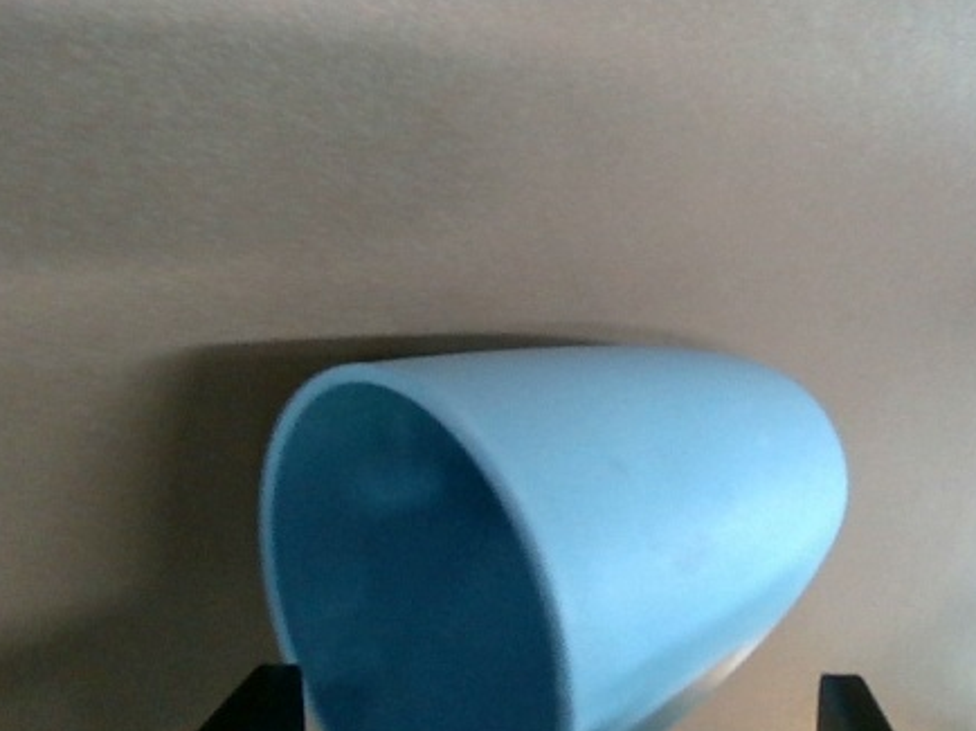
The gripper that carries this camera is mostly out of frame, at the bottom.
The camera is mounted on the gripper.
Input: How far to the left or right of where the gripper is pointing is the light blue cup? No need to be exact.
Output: That's 4 mm right.
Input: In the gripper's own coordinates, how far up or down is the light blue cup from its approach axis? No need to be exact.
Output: Go 46 mm up.
